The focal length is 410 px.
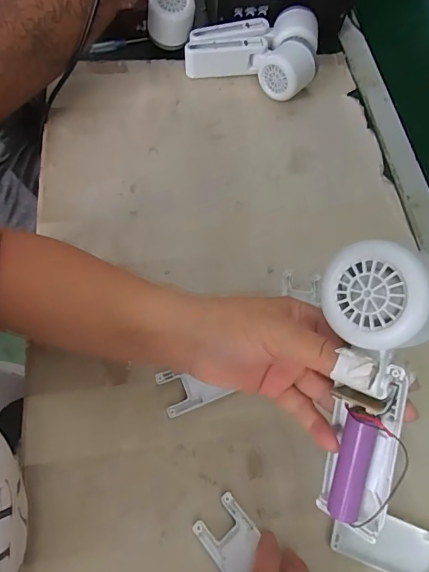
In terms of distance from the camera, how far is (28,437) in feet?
1.159

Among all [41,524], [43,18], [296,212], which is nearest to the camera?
[41,524]

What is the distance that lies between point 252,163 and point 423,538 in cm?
38.9

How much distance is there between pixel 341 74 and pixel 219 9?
7.16 inches

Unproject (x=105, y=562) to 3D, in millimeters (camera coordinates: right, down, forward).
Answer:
(-83, 208, 323)

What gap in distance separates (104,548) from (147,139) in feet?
1.318

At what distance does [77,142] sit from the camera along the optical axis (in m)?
0.469

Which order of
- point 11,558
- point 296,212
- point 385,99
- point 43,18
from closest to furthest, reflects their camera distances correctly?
point 11,558
point 43,18
point 296,212
point 385,99

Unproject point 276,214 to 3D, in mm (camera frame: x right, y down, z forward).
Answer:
(70, -82, 465)

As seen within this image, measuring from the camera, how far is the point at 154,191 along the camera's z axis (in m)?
0.452

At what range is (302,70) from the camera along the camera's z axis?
1.587ft

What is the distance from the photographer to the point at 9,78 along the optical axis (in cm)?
38.6

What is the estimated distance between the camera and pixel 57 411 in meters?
0.363

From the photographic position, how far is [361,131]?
502 millimetres

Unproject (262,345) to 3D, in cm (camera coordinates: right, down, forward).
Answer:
(2.7, 3.4, 24.2)

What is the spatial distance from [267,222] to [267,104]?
168 millimetres

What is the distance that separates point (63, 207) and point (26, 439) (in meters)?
0.230

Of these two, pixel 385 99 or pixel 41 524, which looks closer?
pixel 41 524

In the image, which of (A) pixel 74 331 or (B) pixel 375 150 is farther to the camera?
(B) pixel 375 150

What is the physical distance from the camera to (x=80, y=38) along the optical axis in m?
0.401

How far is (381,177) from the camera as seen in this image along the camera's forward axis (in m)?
0.479

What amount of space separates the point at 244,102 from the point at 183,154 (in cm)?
11.6

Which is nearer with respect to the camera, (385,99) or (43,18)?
(43,18)
